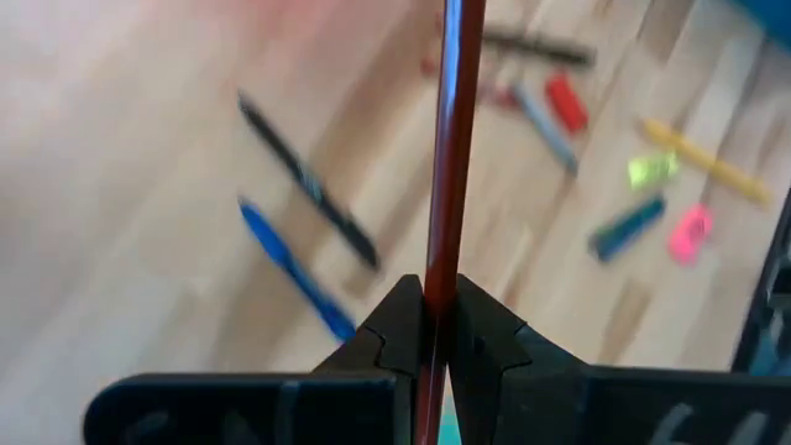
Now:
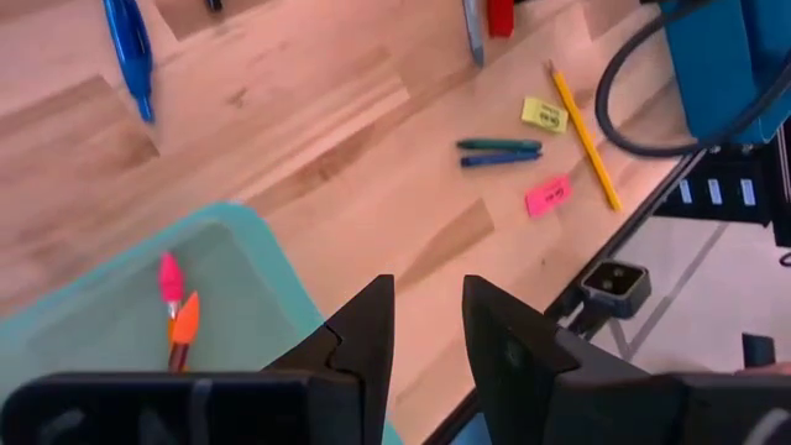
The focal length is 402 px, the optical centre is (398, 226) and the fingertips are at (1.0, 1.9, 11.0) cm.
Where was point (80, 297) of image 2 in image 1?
out of view
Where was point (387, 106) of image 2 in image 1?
[521, 251]
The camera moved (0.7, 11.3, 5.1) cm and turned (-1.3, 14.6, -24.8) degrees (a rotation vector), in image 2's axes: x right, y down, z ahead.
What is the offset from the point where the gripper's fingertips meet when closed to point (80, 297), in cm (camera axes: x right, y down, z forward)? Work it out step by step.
In image 1: out of view, so can't triangulate
Estimated depth ≈ 19.2 cm
Right of the camera ≈ -15.4 cm
Down from the camera ≈ 3.4 cm
From the fingertips = (right, down, depth) − fingertips = (-15.4, 3.4, 19.2) − (1.0, 1.9, 11.0) = (-16.4, 1.5, 8.2) cm
Would the fingertips close on that exact spot? no
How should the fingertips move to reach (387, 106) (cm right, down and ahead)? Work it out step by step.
In image 1: (521, 251)
Lens distortion: small
Corrected for the turn = (521, 251) rotated by (1.3, -14.6, 24.8) degrees = (399, 267)
Parallax in y = 267 − 106 = 161 px
Pixels from centre = 267 − 226 = 41 px
Depth = (focal length × move down − pixels from centre × move ahead) ÷ parallax = (402 × 11.3 − 41 × 5.1) ÷ 161 = (4542.6 − 209.1) ÷ 161 = 4333.5 ÷ 161 = 26.9 cm
Right of the camera = (x − centre x) × depth ÷ focal length = (387 − 398) × 26.9 ÷ 402 = -0.7 cm
Down from the camera = (y − centre y) × depth ÷ focal length = (106 − 226) × 26.9 ÷ 402 = -8.0 cm
From the fingertips = (right, down, depth) − fingertips = (-0.7, -8.0, 26.9) − (1.0, 1.9, 11.0) = (-1.7, -9.9, 15.9) cm
Would the fingertips close on that exact spot? no
